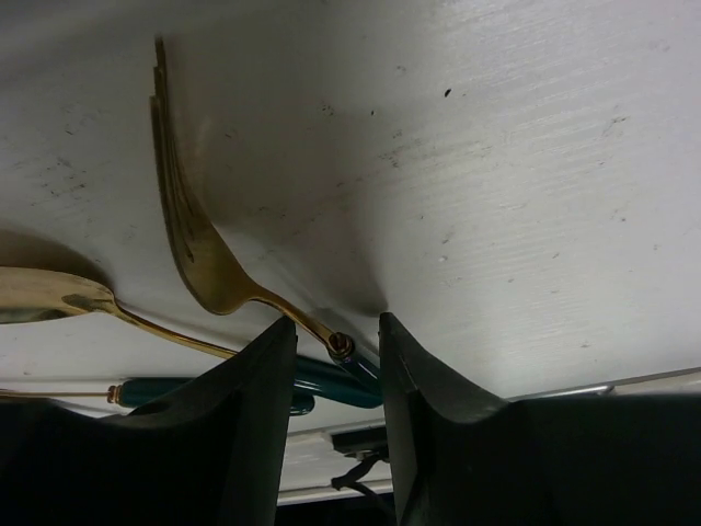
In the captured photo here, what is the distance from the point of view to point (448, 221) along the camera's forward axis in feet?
0.367

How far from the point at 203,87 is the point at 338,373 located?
0.443ft

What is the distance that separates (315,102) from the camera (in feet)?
0.253

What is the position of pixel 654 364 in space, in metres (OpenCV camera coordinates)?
(0.176, 0.057, 0.249)

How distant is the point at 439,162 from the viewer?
0.093m

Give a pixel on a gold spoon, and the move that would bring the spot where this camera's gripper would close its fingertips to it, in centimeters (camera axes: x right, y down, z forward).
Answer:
(49, 297), offset (-7.5, -1.1, -3.6)

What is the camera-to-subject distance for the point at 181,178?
8.9cm

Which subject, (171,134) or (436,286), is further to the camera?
(436,286)

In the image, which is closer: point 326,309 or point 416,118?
point 416,118

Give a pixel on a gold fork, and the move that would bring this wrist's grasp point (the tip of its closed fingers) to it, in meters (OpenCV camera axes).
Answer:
(199, 247), offset (-0.031, -0.024, -0.046)

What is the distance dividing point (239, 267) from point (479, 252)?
6.8 cm

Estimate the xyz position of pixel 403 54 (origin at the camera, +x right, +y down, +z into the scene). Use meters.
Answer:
(0.008, -0.035, 0.071)

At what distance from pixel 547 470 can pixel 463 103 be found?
0.221ft

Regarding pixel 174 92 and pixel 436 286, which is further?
pixel 436 286

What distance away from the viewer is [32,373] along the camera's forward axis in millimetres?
168

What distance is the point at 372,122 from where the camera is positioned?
3.23 inches

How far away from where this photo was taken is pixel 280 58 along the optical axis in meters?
0.069

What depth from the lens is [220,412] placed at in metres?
0.069

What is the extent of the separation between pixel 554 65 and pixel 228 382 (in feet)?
0.280
